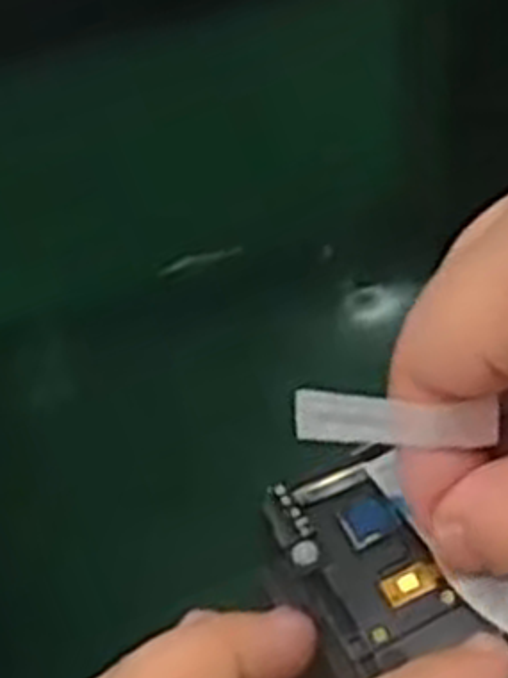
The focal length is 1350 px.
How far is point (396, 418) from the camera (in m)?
0.229
